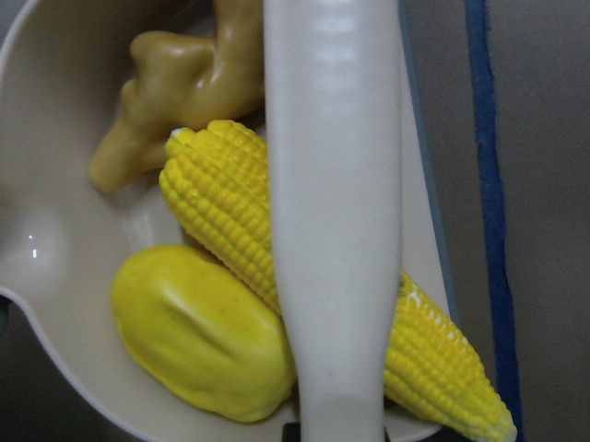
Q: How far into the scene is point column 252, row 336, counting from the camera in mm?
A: approximately 176mm
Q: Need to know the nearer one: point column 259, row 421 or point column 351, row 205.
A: point column 351, row 205
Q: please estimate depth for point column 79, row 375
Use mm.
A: approximately 175mm
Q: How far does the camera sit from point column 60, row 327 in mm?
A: approximately 179mm
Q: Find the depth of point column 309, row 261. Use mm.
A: approximately 122mm
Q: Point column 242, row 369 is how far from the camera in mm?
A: approximately 174mm
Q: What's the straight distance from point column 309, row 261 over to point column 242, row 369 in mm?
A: approximately 76mm
